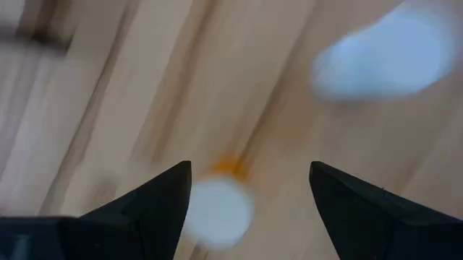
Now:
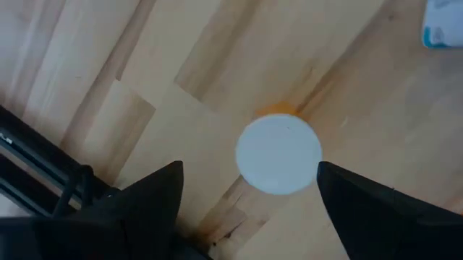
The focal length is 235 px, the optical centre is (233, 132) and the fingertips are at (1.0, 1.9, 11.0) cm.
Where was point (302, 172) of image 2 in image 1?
[235, 226]
